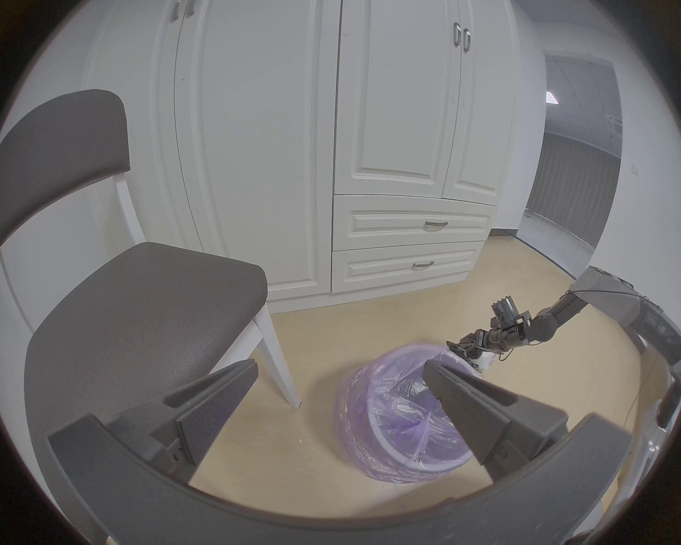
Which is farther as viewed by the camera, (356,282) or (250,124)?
(356,282)

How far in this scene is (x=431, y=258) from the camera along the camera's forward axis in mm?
745

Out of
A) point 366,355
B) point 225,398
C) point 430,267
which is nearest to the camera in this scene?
point 225,398

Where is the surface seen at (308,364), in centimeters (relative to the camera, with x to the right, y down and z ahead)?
(-10.1, 28.9, 54.3)

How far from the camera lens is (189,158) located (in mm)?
326

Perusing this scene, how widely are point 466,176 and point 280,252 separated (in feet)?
2.382

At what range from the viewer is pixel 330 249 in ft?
1.948

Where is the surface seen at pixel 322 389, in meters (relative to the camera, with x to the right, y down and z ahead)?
(-0.052, 0.337, 0.481)

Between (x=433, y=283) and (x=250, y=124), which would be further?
(x=433, y=283)

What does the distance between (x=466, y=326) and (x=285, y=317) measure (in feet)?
2.486

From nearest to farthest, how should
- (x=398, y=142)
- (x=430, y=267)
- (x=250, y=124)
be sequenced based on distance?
(x=250, y=124), (x=398, y=142), (x=430, y=267)

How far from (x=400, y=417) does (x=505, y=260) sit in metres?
1.649

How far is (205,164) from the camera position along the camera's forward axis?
349 millimetres

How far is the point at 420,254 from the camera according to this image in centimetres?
71.3

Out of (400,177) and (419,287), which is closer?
(400,177)

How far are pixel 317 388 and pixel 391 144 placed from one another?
28.84 inches

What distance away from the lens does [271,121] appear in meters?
0.342

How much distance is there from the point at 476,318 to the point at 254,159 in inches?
40.21

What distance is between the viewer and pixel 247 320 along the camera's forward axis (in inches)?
6.25

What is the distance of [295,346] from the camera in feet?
1.957

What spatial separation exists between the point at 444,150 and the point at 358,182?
32.5cm

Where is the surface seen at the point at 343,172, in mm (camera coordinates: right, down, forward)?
(9, -275, 463)

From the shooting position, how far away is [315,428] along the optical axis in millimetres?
385
